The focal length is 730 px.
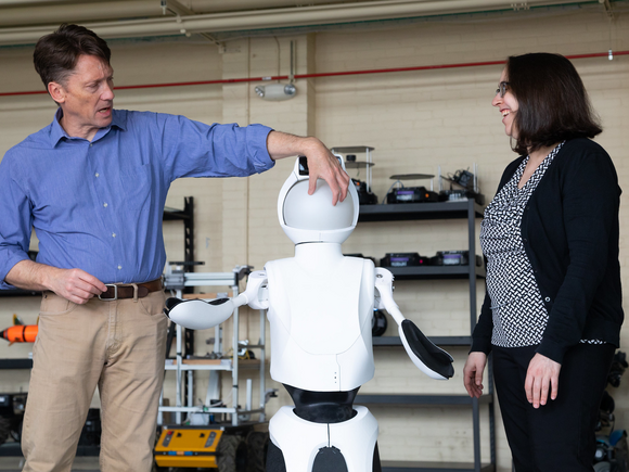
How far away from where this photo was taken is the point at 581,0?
477 centimetres

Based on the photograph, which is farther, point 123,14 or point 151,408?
point 123,14

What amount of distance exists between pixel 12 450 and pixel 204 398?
1.41 metres

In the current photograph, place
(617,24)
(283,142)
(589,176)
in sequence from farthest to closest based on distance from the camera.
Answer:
(617,24), (283,142), (589,176)

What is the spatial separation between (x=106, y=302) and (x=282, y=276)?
501 mm

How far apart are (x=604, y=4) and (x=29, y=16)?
4.07m

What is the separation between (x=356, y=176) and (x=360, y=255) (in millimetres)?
744

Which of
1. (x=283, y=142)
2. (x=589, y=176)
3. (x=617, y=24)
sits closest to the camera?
(x=589, y=176)

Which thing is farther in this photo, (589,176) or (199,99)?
(199,99)

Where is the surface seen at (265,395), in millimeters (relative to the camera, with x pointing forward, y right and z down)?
(4971, -335, 1082)

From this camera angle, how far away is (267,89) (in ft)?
17.9

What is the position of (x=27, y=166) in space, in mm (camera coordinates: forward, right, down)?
(1933, -762, -184)

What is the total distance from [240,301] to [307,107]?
3.61 meters

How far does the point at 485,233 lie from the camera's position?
6.29ft

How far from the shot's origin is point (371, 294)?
2122mm

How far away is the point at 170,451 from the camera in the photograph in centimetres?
450

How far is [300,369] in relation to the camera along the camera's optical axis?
1.99m

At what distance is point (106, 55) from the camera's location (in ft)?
6.64

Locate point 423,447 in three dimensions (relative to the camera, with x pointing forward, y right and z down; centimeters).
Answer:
(534, 79, 154)

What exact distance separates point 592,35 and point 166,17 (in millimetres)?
3033

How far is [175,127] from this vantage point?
6.89 ft

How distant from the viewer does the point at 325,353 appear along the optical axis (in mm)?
1994
